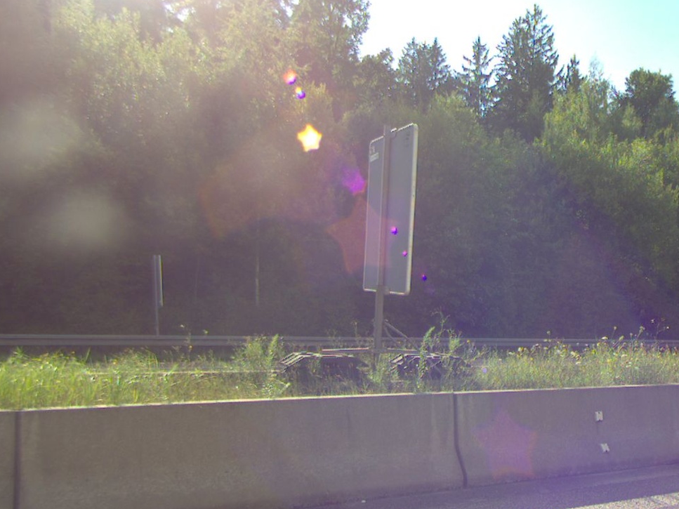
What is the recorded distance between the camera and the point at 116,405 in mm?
5372

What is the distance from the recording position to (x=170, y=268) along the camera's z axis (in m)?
30.4

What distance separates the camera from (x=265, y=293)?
89.6ft

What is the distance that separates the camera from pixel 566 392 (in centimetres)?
685

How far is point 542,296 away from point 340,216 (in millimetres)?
11178

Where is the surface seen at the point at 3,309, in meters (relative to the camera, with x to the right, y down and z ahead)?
(-10.85, 1.85, 24.89)

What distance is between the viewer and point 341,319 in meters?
28.9

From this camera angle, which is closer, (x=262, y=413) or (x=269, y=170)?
(x=262, y=413)

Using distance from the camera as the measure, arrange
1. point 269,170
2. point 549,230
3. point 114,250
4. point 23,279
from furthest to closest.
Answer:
point 549,230
point 114,250
point 269,170
point 23,279

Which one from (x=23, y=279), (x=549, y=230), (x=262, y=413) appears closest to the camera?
(x=262, y=413)

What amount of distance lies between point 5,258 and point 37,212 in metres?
2.98

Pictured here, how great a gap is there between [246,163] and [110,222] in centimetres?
543

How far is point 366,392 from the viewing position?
20.0 ft

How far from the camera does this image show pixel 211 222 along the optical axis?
26.7 metres

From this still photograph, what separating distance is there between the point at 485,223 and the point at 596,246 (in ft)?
24.4

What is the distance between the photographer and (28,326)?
83.2 ft

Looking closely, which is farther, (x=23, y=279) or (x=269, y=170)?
(x=269, y=170)

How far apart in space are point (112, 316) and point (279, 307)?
19.6ft

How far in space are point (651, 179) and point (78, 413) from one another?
34433mm

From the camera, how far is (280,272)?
99.0 ft

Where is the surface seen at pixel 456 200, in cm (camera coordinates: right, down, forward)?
(515, -227, 3011)

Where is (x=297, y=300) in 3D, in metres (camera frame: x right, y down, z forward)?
(-1.72, 1.91, 30.45)

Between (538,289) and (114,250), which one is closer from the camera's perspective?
(114,250)
